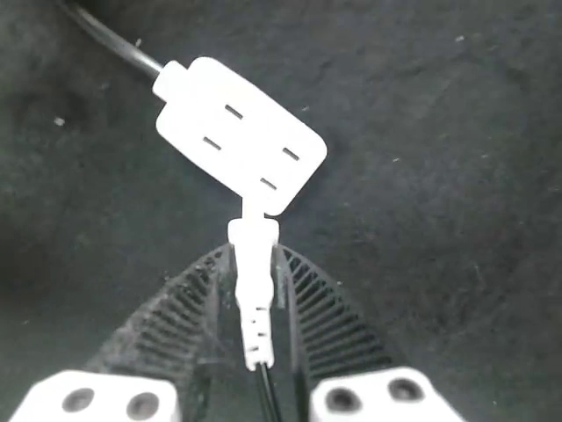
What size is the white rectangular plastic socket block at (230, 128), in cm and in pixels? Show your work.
True size ~ 5.8 cm
Edge pixels: (159, 75), (304, 184)
Size in the image = sqrt((304 - 159)**2 + (184 - 75)**2) = 181 px
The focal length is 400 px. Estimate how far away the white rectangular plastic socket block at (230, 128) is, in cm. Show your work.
Distance from the camera = focal length * true size / size in the image = 400 * 5.8 / 181 = 12.8 cm
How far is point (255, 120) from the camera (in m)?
0.13
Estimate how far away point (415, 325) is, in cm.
15.9
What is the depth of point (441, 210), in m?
0.14
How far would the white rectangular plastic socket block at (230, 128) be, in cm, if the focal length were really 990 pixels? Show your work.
Distance from the camera = focal length * true size / size in the image = 990 * 5.8 / 181 = 31.7 cm
